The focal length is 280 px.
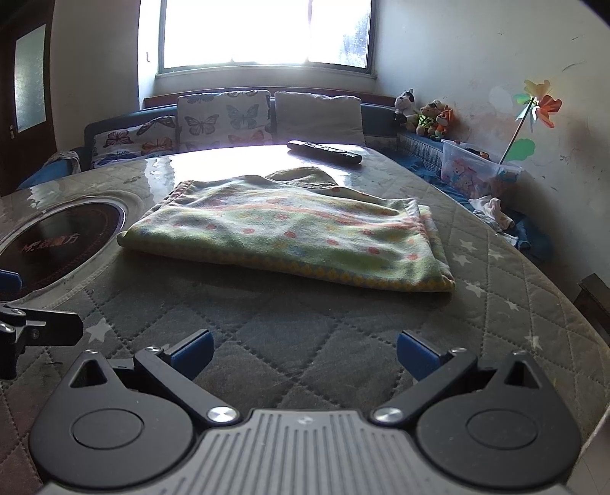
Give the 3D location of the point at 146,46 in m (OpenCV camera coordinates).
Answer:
(-1.229, -1.693, 1.451)

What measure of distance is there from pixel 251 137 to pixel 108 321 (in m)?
1.698

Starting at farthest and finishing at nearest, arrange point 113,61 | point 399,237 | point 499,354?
point 113,61 > point 399,237 > point 499,354

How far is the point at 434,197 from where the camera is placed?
1.328 ft

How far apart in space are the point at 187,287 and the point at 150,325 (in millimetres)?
44

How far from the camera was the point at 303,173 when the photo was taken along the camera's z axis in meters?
0.362

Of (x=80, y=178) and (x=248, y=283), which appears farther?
(x=80, y=178)

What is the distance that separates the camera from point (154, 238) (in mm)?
214

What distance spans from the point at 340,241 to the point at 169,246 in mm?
140

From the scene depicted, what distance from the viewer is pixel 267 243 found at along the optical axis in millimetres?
211

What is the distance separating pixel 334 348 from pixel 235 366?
0.197 ft

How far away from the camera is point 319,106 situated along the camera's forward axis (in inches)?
65.21

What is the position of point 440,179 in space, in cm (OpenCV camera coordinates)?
(78.2, -48.6, 144.9)

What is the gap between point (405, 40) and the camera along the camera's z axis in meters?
1.752

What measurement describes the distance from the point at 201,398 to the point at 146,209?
32.7 cm

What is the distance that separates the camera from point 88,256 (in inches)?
8.95

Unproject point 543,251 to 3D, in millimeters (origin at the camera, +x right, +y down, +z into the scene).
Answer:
(1050, -53, 920)

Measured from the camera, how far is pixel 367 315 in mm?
189

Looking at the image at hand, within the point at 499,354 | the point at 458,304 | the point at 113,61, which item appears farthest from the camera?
the point at 113,61

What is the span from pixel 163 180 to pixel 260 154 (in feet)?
0.683

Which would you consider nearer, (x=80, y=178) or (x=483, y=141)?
(x=80, y=178)

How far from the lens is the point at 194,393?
0.208 feet

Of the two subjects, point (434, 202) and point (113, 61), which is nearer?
point (434, 202)
